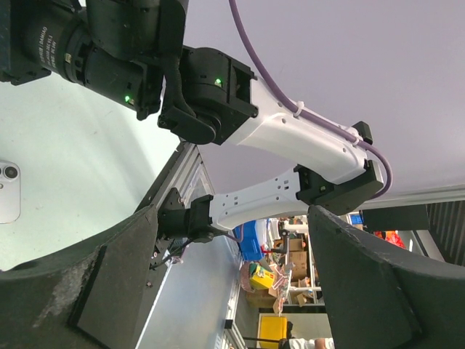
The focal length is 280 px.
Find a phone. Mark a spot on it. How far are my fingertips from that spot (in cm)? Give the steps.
Where the fingertips would meet: pixel (231, 210), depth ≈ 14.9 cm
Phone: pixel (10, 174), depth ≈ 32.7 cm
Ahead = object depth − fingertip depth = 32.7 − 14.9 = 17.8 cm
Right of the fingertips ≈ -26.0 cm
Down from the fingertips ≈ -2.0 cm
Total distance = √(ahead² + right² + down²) = √(17.8² + (-26.0)² + (-2.0)²) = 31.6 cm
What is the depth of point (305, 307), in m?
3.983
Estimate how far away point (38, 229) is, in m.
0.356
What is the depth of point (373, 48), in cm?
64.5
